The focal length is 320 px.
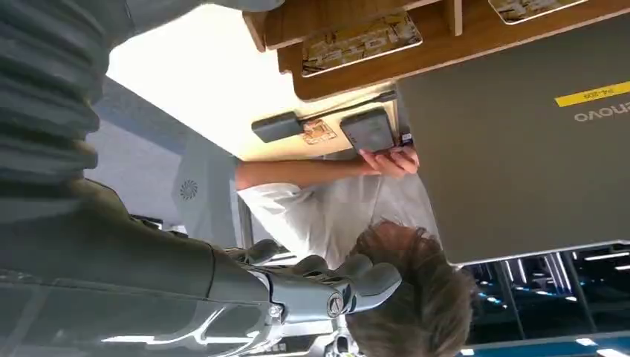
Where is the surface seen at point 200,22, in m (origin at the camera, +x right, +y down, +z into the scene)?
(-0.108, -0.149, 0.300)

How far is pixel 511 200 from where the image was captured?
0.27 meters

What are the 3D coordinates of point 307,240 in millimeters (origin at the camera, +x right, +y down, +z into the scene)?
(-16, 117, 633)

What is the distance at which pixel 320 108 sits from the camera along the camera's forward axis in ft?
1.53

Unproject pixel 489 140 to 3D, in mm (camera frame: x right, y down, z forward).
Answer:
(159, -37, 293)

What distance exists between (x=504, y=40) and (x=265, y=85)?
0.30 metres

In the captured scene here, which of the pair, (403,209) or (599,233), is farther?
(403,209)

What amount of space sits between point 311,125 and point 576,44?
0.33m

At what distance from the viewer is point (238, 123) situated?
467mm

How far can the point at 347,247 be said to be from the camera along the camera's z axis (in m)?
0.65

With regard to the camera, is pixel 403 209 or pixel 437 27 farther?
pixel 403 209

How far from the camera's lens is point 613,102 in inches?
11.08

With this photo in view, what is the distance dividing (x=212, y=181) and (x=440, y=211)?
4.217ft

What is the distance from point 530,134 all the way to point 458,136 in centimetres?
6.1

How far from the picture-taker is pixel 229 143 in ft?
1.71

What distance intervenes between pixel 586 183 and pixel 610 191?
0.02 m

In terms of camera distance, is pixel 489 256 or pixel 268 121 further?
pixel 268 121

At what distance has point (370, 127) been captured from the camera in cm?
51.9

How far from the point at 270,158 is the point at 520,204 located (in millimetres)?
421

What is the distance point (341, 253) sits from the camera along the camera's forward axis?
2.107 feet

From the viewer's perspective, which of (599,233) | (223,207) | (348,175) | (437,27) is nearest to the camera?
(437,27)

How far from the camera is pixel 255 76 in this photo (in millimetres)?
387

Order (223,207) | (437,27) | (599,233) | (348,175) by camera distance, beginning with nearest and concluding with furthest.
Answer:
1. (437,27)
2. (599,233)
3. (348,175)
4. (223,207)
